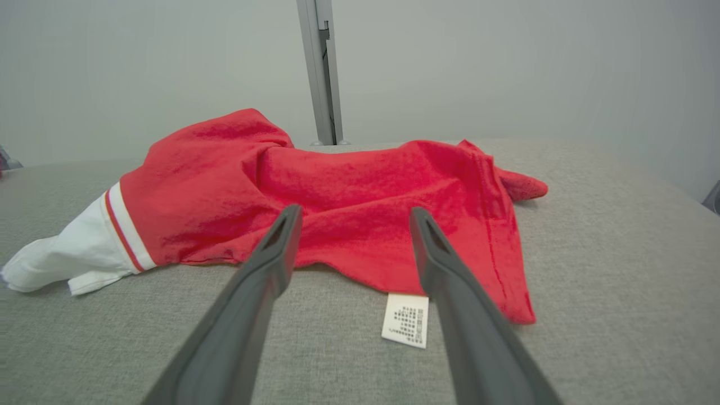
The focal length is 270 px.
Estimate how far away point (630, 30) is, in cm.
51.9
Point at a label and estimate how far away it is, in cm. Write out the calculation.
Position in the image: (406, 311)
Opposite edges: (403, 343), (409, 295)
Apparent size = √((409 - 403)² + (343 - 295)²) = 48 px
Actual size ≈ 2.8 cm
Depth = focal length × actual size / apparent size = 270 × 2.8 / 48 = 15.8 cm
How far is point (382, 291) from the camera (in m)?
0.18
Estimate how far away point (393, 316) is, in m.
0.17
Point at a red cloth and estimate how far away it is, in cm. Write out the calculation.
Position in the image: (223, 173)
Opposite edges: (127, 173), (518, 236)
Apparent size = √((518 - 127)² + (236 - 173)²) = 396 px
Actual size ≈ 31.2 cm
Depth = focal length × actual size / apparent size = 270 × 31.2 / 396 = 21.3 cm
